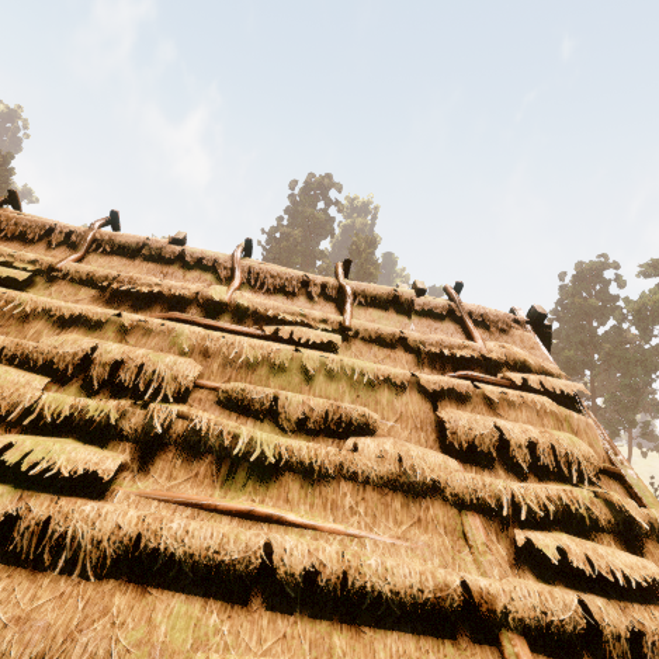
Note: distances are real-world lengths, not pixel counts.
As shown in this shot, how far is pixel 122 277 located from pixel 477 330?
517 centimetres

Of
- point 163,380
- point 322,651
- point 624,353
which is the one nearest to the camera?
point 322,651

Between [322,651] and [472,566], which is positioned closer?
[322,651]

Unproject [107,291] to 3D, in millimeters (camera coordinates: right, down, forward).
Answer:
(-2978, -497, 5847)

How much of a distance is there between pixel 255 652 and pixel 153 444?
189 centimetres

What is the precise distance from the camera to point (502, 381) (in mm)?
6009

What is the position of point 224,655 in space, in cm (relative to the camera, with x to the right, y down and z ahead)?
(-62, 194, 247)

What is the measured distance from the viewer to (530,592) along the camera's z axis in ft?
10.5

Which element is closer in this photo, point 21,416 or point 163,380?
point 21,416

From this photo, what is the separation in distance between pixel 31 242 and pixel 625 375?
177 feet

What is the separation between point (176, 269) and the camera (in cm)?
683

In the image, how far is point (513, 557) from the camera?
12.0 feet

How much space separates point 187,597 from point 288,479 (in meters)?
1.28

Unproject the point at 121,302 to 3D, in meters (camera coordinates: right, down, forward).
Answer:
(-2.74, -0.34, 5.74)

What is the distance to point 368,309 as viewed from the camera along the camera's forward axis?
7094 millimetres

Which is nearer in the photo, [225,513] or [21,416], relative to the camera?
[225,513]

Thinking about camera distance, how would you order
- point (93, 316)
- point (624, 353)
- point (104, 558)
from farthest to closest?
point (624, 353) > point (93, 316) > point (104, 558)

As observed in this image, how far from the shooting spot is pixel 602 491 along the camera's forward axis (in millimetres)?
4436

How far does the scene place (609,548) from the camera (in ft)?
12.6

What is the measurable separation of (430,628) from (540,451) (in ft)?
7.96

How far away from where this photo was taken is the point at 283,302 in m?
6.66

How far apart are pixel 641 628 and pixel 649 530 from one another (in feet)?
4.26

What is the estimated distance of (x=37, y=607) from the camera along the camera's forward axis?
244 centimetres
